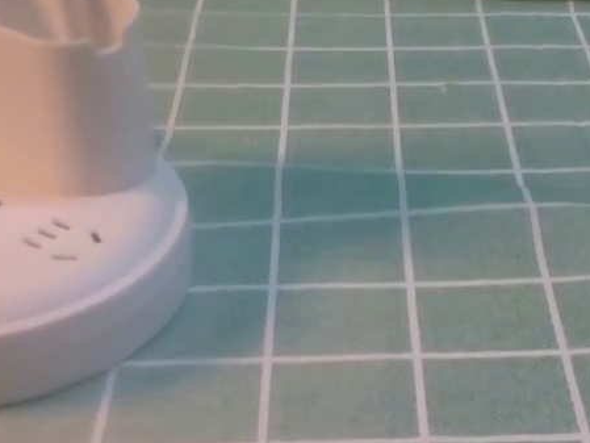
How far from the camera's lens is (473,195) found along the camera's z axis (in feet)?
1.47

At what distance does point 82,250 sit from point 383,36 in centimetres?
24.5

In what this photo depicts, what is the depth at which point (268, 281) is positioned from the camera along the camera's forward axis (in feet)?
1.34

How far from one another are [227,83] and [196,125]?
0.04 metres

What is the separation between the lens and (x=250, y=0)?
0.60 meters

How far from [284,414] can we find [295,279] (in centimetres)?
6.7

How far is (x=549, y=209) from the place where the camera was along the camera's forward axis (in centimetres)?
44.0

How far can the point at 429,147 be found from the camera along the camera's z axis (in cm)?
48.1

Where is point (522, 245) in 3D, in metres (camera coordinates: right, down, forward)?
(0.081, 0.008, 0.422)

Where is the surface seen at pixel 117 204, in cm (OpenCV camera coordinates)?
(-5.7, -0.5, 39.2)

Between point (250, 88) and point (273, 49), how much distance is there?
0.04 meters

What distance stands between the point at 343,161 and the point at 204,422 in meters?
0.15

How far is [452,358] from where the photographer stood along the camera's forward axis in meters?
0.37

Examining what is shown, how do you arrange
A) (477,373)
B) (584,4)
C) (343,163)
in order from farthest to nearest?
(584,4) > (343,163) > (477,373)

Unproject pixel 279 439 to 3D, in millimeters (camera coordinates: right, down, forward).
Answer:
(-4, 63, 345)

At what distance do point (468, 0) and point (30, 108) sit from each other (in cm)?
27.9

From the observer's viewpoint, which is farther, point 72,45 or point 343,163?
point 343,163

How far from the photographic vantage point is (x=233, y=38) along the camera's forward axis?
0.57 meters

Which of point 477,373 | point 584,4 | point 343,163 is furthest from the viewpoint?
point 584,4

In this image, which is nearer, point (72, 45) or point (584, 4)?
point (72, 45)

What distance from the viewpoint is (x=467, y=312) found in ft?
1.28

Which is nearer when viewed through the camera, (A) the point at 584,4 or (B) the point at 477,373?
(B) the point at 477,373

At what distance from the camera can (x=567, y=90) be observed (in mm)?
520
